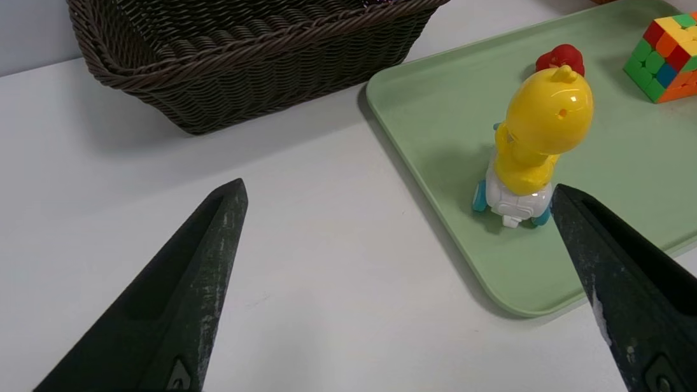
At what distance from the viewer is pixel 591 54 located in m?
0.42

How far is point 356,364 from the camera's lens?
26.6 centimetres

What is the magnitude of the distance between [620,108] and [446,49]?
0.597ft

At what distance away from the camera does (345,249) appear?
0.31 m

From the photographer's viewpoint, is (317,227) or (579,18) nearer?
(317,227)

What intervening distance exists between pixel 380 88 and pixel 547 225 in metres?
0.20

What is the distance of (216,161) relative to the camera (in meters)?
0.36

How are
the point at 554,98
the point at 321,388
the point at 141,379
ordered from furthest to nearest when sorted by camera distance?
1. the point at 321,388
2. the point at 554,98
3. the point at 141,379

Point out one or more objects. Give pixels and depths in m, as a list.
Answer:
- duck toy [541, 137]: 0.247 m

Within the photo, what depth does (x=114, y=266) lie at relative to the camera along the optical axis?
31.2cm

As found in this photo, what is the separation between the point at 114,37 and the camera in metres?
0.34

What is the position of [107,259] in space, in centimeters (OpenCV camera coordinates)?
(-18.3, 4.9, 31.6)

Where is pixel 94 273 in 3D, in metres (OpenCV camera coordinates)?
(-0.189, 0.058, 0.310)

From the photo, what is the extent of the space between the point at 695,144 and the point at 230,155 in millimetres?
417

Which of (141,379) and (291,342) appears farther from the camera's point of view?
(291,342)

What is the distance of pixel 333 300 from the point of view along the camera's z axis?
29.0 centimetres

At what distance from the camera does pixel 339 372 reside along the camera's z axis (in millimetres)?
263

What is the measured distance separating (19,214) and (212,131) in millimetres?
167
